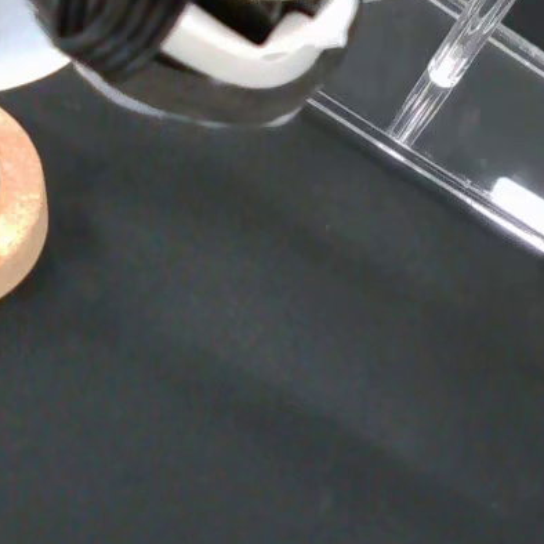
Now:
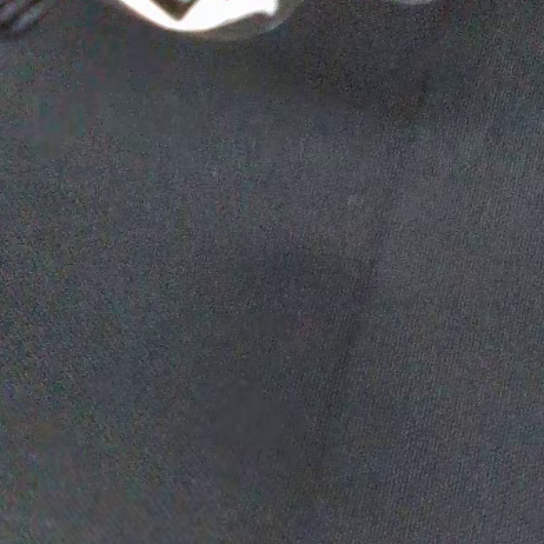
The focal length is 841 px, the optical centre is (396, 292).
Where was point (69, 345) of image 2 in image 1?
out of view
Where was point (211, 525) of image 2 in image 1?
out of view
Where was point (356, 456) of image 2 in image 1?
out of view
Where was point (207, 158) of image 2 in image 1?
out of view
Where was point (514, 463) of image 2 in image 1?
out of view
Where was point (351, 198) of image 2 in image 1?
out of view
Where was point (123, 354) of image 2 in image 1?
out of view
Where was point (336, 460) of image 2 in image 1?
out of view
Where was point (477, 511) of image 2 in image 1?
out of view
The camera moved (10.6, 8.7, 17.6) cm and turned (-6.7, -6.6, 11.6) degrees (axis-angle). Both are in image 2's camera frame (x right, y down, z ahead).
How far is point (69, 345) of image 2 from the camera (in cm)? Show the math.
Match in image 1: out of view, so can't triangulate
Depth by eye ≈ 14.6 cm
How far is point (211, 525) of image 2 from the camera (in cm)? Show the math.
Match in image 1: out of view, so can't triangulate
Depth by eye ≈ 14.2 cm
